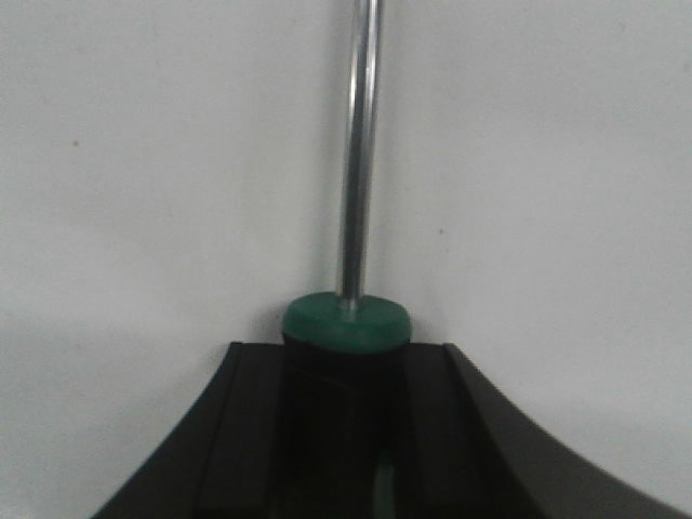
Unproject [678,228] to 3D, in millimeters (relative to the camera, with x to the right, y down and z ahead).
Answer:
(76, -3, 123)

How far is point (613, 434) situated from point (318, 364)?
0.270ft

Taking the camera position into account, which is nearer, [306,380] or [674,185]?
[306,380]

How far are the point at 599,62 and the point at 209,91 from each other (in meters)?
0.08

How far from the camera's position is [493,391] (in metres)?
0.09

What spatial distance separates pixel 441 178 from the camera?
4.74 inches

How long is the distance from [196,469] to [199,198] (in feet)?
0.21

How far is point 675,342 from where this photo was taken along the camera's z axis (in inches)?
5.07

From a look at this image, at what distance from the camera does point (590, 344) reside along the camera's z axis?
12.9 cm

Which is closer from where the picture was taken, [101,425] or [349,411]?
[349,411]

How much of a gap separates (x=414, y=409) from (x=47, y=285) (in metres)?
0.09

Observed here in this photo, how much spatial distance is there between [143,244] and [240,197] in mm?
25

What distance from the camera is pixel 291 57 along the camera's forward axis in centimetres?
11.5

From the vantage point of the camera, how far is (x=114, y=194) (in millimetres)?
121

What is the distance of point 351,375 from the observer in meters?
0.10

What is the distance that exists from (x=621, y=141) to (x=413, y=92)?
0.05 meters

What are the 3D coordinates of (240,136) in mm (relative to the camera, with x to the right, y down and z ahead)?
(-23, -23, 118)

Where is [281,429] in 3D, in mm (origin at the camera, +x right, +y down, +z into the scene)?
(-10, 30, 86)

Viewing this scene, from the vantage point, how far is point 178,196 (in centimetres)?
12.1

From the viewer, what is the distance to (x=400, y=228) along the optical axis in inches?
4.83

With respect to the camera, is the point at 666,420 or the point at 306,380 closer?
the point at 306,380
